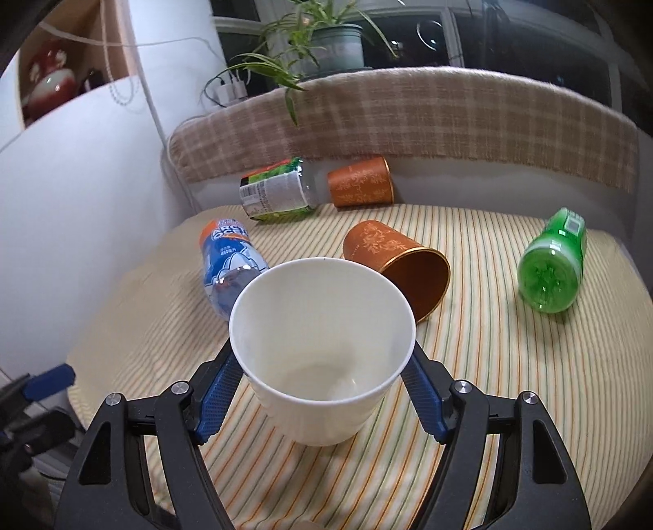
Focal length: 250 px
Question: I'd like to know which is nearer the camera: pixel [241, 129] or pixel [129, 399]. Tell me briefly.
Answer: Closer: pixel [129, 399]

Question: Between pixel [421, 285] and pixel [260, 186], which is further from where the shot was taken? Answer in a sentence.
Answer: Pixel [260, 186] sits farther back.

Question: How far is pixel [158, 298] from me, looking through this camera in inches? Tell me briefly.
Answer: Looks like 11.4 inches.

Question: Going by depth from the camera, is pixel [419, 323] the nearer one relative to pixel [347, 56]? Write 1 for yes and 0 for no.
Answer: 1

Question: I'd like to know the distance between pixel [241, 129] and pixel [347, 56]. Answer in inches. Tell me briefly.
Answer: Roughly 9.5 inches in a straight line.

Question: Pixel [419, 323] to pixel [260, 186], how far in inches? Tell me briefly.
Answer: Roughly 10.4 inches.

